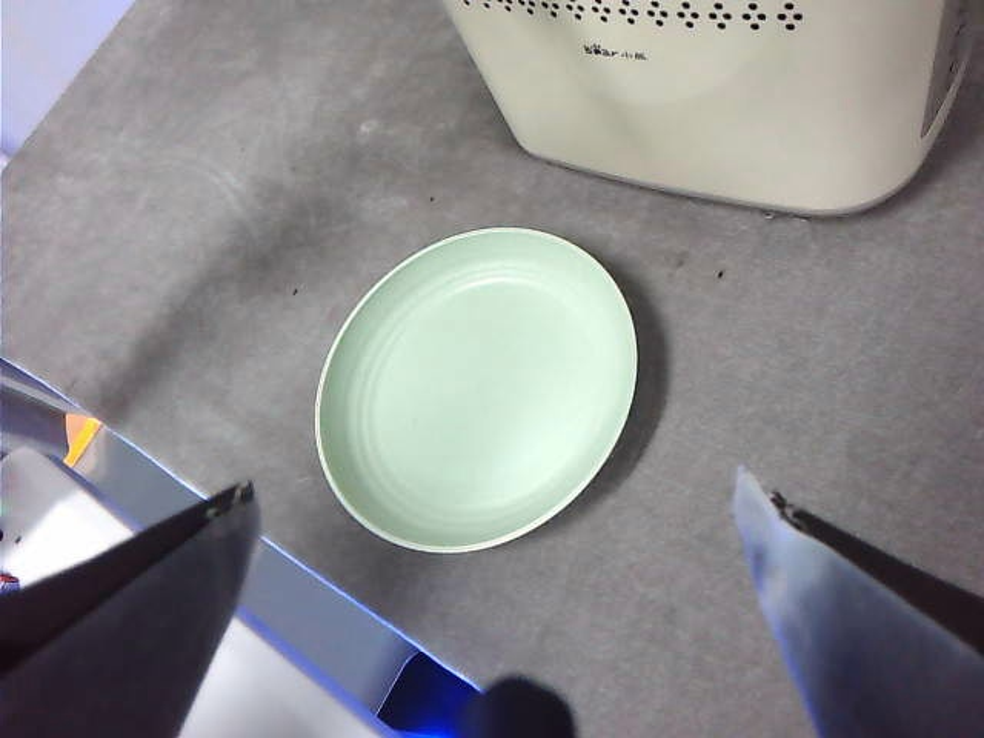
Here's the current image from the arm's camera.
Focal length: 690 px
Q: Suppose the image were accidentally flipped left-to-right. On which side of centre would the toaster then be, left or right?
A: left
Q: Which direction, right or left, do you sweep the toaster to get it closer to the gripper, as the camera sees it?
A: left
